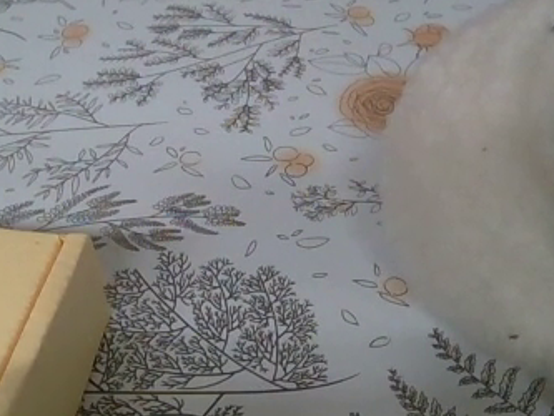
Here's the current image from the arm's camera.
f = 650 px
Operator: am i right that pixel (296,100) is further from camera than pixel (546,145)
(yes/no)
Robot: yes
Operator: How far away from the viewer does pixel (450,175) sit in centimetres?
Robot: I'd estimate 16.3 centimeters.
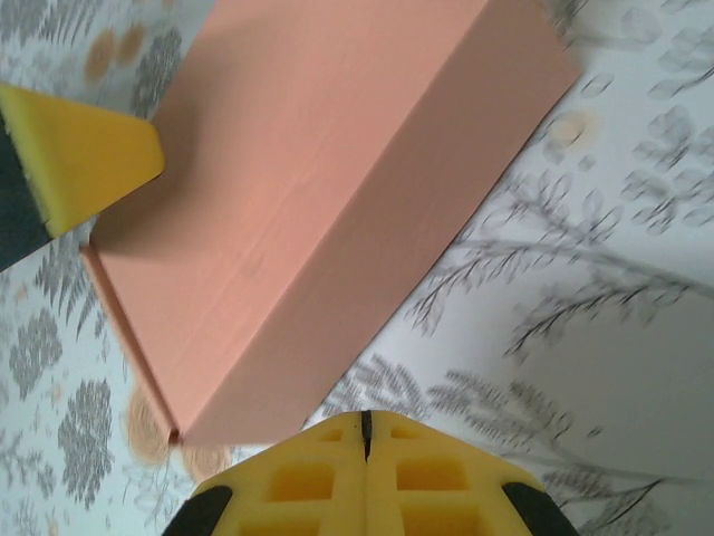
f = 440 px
Operator: How far away from the viewer does pixel (282,42) sit in centimetres?
Robot: I'd estimate 12.3 centimeters.
